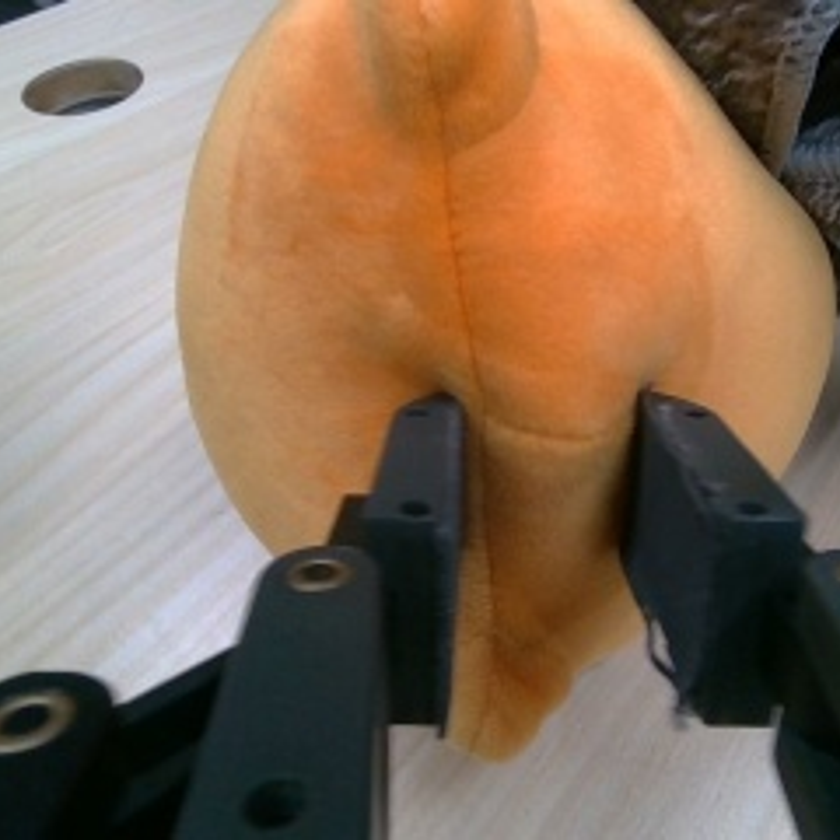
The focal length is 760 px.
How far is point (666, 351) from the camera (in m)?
0.099
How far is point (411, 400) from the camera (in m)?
0.099
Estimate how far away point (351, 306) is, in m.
0.097
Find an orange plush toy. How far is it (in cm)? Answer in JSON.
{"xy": [495, 229], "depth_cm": 9.0}
